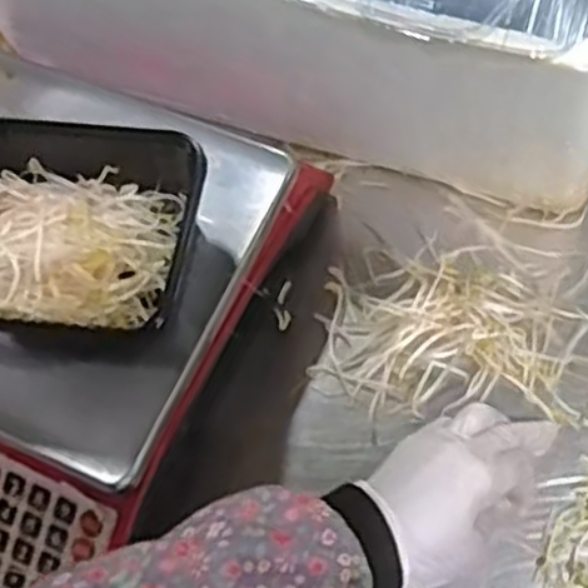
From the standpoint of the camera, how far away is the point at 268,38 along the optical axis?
0.533m

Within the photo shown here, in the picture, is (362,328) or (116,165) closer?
(116,165)

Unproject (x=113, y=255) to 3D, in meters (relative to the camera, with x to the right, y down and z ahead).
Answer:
(-0.102, -0.024, 0.521)

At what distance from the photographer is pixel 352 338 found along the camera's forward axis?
0.623m

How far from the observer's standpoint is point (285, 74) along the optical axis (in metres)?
0.572

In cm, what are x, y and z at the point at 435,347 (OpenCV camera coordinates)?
(9.7, 3.5, 59.6)

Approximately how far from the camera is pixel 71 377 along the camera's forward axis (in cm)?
53.8

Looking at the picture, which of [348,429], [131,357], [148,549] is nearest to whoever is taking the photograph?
[148,549]

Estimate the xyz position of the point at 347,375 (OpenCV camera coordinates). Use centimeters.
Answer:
(3.8, 5.4, 61.1)

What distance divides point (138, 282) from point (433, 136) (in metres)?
0.218

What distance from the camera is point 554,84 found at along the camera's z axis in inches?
17.97

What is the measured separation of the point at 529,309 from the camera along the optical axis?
0.584 m

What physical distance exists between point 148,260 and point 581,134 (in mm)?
267

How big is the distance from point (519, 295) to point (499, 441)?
0.363ft

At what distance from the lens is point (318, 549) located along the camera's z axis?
46.0cm

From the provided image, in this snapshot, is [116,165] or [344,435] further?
[344,435]

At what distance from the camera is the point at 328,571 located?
0.452 meters

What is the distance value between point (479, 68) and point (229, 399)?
1.012 ft

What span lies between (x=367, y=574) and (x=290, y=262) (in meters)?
0.243

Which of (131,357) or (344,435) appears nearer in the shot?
(131,357)

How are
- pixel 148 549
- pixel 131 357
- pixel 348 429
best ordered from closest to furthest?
pixel 148 549 → pixel 131 357 → pixel 348 429

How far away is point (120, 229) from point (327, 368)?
0.575 feet

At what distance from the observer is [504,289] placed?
0.594 meters
